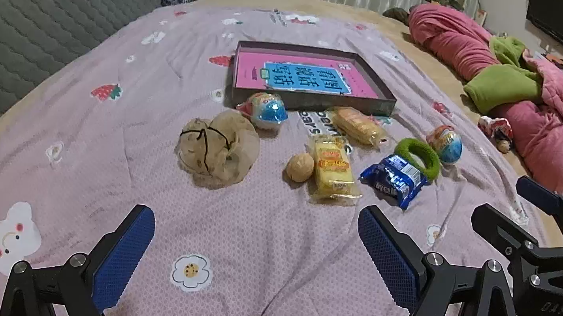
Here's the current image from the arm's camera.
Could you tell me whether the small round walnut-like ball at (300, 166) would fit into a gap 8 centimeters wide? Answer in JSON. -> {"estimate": true}
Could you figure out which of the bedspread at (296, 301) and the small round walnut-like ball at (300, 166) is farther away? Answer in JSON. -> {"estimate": "small round walnut-like ball"}
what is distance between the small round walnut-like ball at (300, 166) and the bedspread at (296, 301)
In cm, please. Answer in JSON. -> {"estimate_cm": 15.0}
